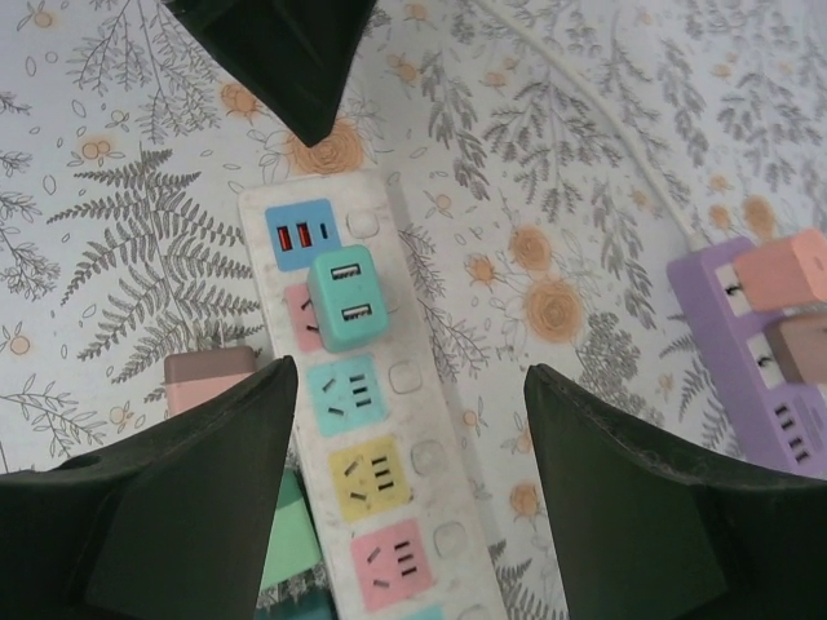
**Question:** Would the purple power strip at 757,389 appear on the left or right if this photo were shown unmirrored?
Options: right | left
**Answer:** right

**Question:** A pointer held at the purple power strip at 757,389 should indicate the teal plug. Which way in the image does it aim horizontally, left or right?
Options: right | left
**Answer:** left

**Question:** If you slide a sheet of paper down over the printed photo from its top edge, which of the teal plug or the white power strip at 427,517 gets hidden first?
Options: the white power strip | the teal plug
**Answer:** the teal plug

